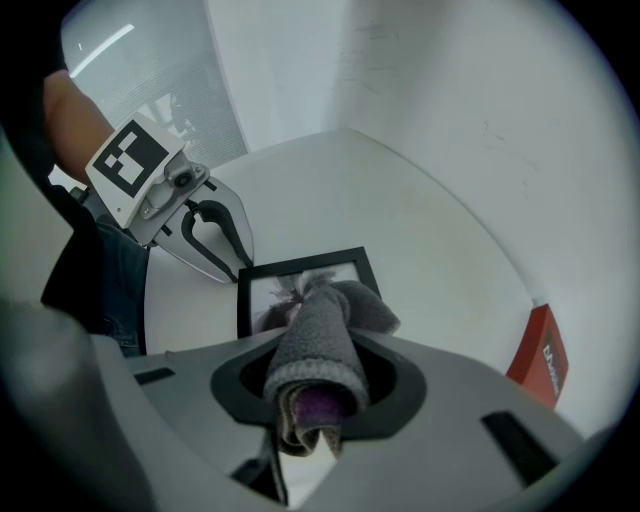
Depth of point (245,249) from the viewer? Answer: around 16.8 centimetres
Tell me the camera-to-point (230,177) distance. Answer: around 29.8 centimetres
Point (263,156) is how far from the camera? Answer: around 33.3 centimetres
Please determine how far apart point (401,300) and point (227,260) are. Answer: around 22.8 centimetres
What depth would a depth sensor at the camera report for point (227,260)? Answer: around 19.0 centimetres
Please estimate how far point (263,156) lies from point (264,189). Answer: around 15.3 centimetres
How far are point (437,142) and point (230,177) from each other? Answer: around 44.8 centimetres
